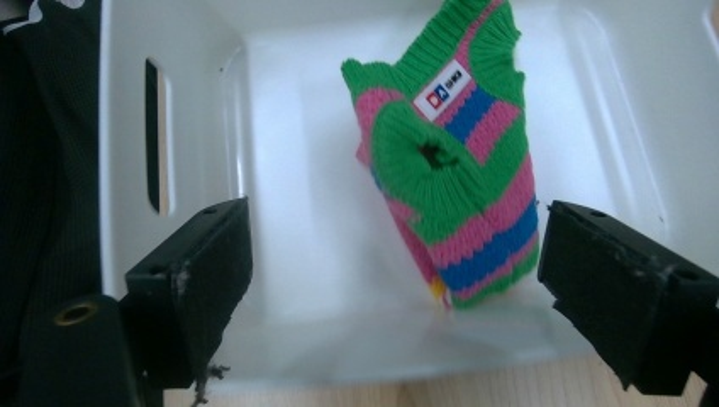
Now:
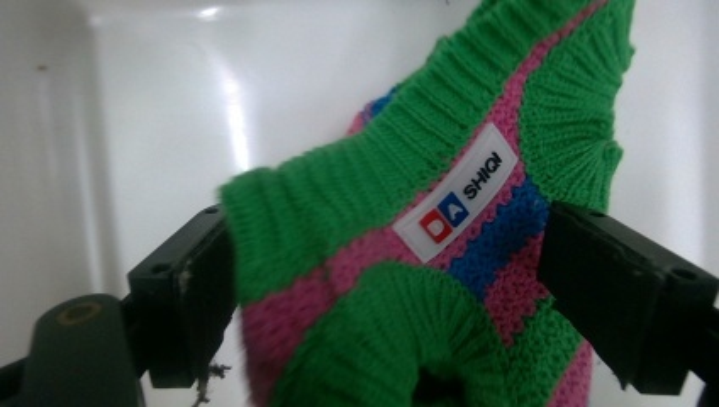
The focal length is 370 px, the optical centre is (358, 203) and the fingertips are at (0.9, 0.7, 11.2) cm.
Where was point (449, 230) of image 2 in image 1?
[440, 103]
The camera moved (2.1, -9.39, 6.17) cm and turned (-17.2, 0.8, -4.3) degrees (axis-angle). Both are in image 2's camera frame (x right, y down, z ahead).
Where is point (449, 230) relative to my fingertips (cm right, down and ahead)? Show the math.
Same point in image 1: (440, 103)
Lens distortion: small
Corrected for the turn = (440, 103) rotated by (17.2, -0.8, 4.3) degrees = (458, -23)
Disparity in y = -23 − 230 = -253 px
Pixels from centre = -23 − 203 = -226 px
Depth = (focal length × move down − pixels from centre × move ahead) / disparity = (370 × (-9.39) − (-226) × 6.17) / (-253) = (-3474.3 − (-1394.42)) / (-253) = -2079.88 / (-253) = 8.2 cm
Right of the camera = (x − centre x) × depth / focal length = (449 − 358) × 8.2 / 370 = 2.0 cm
Down from the camera = (y − centre y) × depth / focal length = (230 − 203) × 8.2 / 370 = 0.6 cm
From the fingertips = (right, down, depth) − fingertips = (2.0, 0.6, 8.2) − (0.9, 0.7, 11.2) = (1.1, -0.1, -3.0) cm
Would closing now pinch that exact spot? maybe
